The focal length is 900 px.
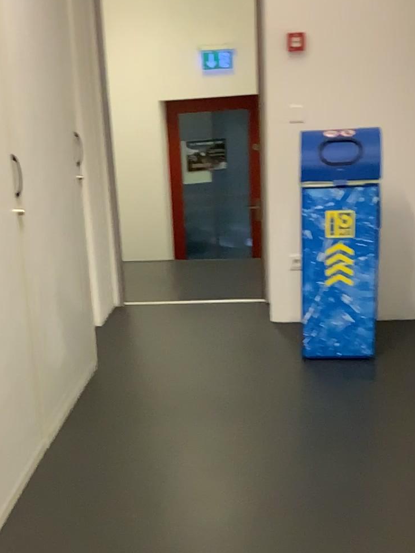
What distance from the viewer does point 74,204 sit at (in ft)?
14.2

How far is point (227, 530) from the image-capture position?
9.33 ft

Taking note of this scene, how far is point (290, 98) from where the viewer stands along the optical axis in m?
4.86

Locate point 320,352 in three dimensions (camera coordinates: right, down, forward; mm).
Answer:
(558, 376, 4427)

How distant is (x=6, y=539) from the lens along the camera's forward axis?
2.81m

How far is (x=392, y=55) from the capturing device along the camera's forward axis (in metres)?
4.78

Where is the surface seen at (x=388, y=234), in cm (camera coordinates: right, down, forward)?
(100, -23, 503)

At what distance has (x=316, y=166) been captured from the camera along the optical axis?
14.1 feet

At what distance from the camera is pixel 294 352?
15.1ft

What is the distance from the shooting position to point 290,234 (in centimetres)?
486

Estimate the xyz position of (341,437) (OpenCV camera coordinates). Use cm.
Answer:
(54, 64, 355)

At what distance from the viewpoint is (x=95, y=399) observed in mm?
4044
